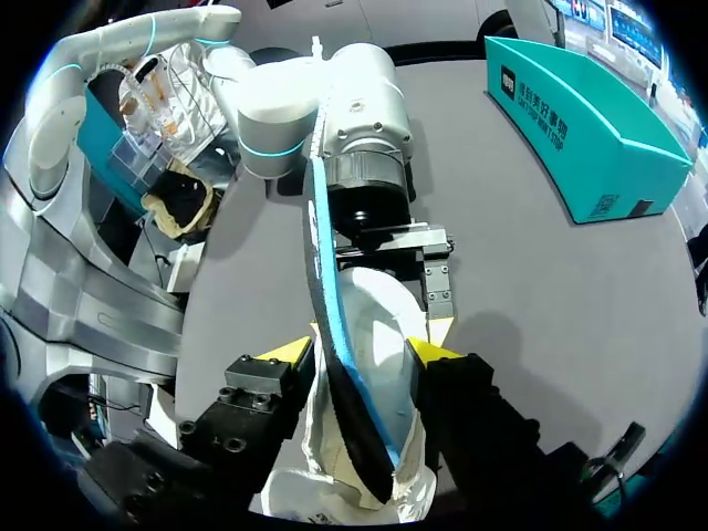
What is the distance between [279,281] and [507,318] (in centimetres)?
27.5

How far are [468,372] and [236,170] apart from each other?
1.990 ft

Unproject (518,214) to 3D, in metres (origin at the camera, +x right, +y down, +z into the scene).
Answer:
(0.195, -0.050, 0.238)

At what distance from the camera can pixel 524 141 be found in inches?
11.14

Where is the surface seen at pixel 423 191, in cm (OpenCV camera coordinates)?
(8.4, -8.3, 29.5)

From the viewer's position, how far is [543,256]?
0.673 feet

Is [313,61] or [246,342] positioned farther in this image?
[246,342]

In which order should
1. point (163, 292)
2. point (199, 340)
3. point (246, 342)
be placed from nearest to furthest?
1. point (246, 342)
2. point (199, 340)
3. point (163, 292)

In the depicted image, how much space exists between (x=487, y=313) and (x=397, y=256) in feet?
0.36

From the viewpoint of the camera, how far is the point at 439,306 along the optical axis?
0.17m

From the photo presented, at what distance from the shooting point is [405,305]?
14.4 centimetres

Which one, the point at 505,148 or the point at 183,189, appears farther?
the point at 183,189

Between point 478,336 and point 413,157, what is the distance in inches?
10.50

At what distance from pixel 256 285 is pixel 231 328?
73 millimetres

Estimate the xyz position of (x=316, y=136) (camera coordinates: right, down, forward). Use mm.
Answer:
(-46, -128, 230)

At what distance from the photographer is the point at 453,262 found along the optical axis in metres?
0.24

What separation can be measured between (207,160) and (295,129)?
101.5 centimetres

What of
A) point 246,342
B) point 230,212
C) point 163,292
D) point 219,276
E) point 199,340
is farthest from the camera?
point 163,292

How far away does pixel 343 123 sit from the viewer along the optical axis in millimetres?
197

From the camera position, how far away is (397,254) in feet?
0.68

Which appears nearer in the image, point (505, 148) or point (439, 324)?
point (439, 324)

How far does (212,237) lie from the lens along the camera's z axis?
40.0 centimetres

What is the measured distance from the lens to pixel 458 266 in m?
0.24
